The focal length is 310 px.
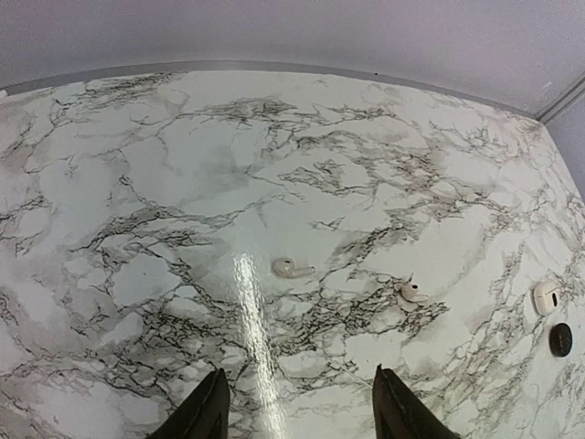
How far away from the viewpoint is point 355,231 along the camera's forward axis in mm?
294

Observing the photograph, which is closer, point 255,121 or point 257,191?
point 257,191

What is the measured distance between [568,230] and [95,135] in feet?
2.435

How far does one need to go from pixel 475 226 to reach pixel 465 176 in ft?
0.244

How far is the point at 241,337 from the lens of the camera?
0.750ft

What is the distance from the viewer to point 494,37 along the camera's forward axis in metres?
0.373

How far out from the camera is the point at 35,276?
7.65 inches

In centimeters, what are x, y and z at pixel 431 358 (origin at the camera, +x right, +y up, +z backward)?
(13.0, -12.8, -26.3)

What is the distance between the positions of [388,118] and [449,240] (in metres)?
0.175

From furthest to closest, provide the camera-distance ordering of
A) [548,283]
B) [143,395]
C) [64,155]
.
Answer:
[548,283]
[64,155]
[143,395]

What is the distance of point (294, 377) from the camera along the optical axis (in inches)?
8.91

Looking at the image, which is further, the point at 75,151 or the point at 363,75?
the point at 363,75

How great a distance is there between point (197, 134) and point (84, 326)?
0.679 feet

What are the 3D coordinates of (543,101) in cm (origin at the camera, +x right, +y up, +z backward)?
(60.9, 30.7, -55.6)

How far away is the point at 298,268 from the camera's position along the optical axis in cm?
26.4

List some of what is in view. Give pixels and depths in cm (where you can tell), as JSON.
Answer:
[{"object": "marble table", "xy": [184, 165], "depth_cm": 27.4}, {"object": "black round puck", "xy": [559, 339]}]

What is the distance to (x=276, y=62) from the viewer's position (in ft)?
1.212

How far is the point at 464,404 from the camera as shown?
0.821 ft
